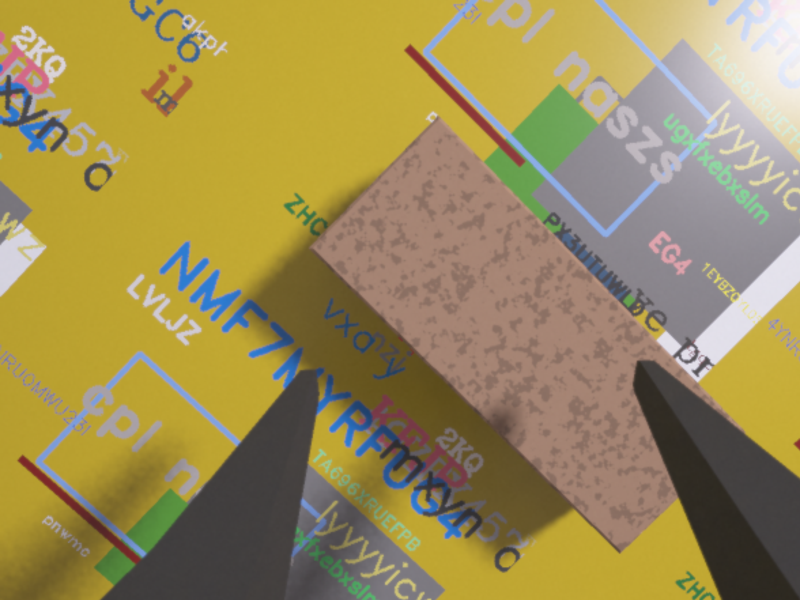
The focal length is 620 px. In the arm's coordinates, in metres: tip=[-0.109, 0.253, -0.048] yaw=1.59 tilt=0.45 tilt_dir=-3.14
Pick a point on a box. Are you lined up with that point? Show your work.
Box: at (510, 327)
Spot straight below the gripper: (466, 357)
Offset right in the picture ≈ 0.011 m
Offset up in the picture ≈ 0.008 m
Picture right, in the arm's axes = (cos(yaw), sin(yaw)) = (cos(1.59), sin(1.59)) = (-0.019, 1.000)
Picture up, in the arm's axes = (-sin(yaw), cos(yaw)) = (-1.000, -0.019)
Move = offset right × picture right + offset up × picture up = 0.011 × (-0.019, 1.000) + 0.008 × (-1.000, -0.019) = (-0.008, 0.011) m
Goal = tip + move = (-0.109, 0.253) + (-0.008, 0.011) = (-0.117, 0.264) m
Length of the move = √((-0.008)² + 0.011²) = 0.014 m
Lined up (within 0.02 m)? 0.014 < 0.02, so yes
